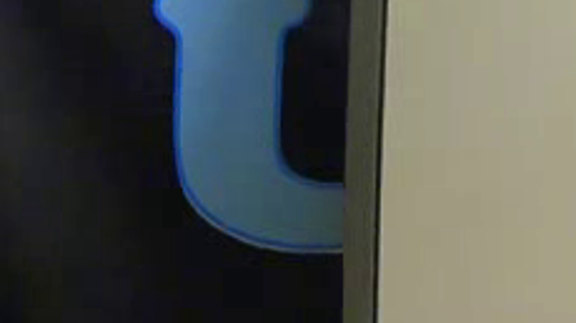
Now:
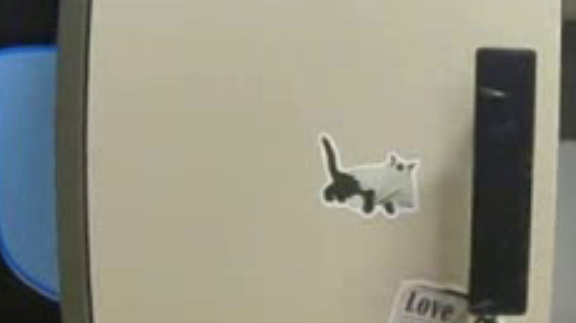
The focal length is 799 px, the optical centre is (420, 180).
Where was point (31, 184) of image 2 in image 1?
[222, 118]
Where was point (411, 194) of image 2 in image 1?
out of view
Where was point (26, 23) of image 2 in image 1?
out of view
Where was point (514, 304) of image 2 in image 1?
out of view
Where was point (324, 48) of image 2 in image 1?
out of view
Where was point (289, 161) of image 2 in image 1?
out of view
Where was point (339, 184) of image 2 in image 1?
out of view
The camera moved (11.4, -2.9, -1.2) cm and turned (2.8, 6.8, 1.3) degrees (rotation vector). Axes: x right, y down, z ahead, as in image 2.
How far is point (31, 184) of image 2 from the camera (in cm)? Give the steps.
Match in image 1: (222, 118)
Lens distortion: too large to triangulate
Estimated depth ≈ 76.6 cm
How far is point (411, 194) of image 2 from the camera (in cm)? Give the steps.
Match in image 1: out of view, so can't triangulate
Estimated depth ≈ 42.2 cm
